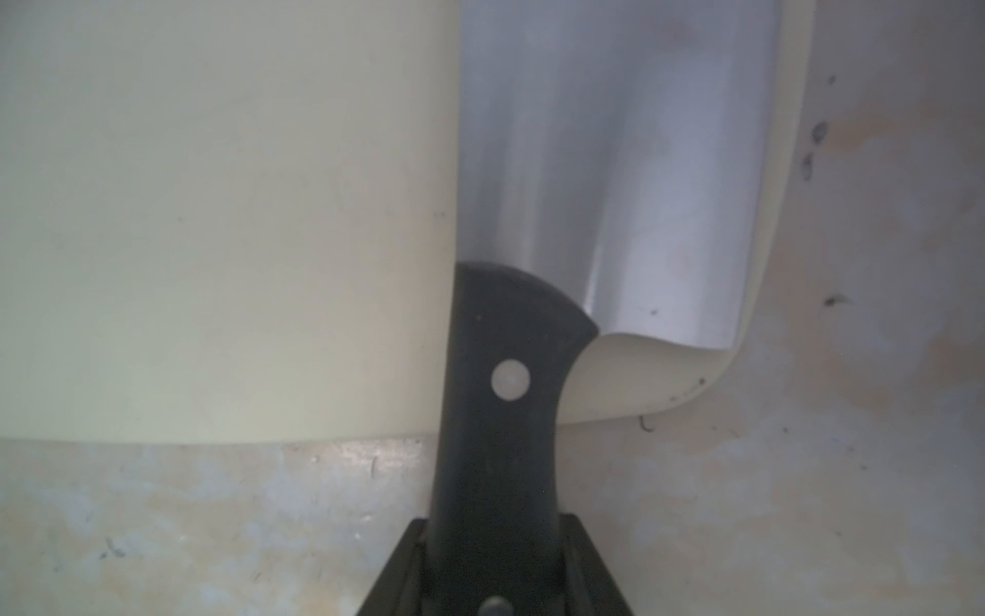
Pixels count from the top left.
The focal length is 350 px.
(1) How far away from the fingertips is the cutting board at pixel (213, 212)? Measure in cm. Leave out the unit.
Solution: 10.3
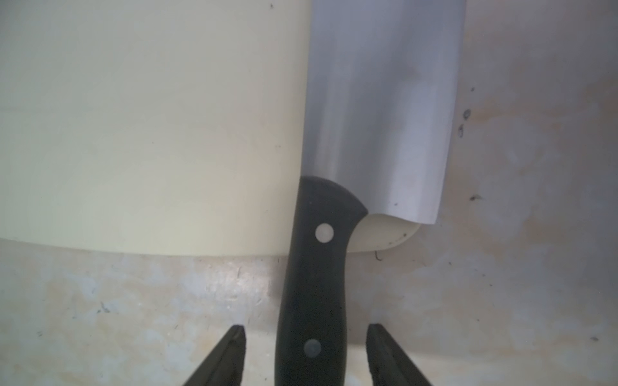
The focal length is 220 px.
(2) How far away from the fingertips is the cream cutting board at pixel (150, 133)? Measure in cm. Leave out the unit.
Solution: 11.6
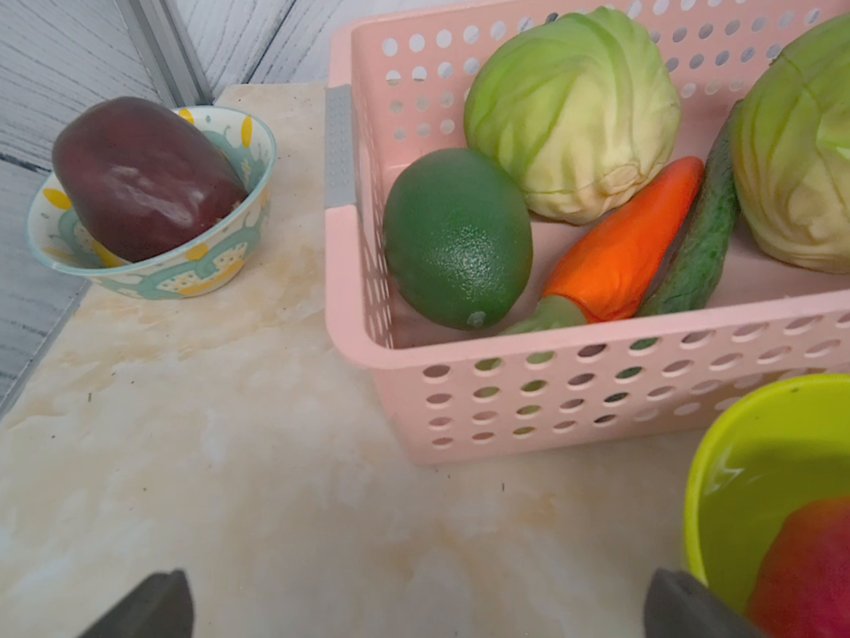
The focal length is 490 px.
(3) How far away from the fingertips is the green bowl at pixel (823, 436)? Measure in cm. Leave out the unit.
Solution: 13.7
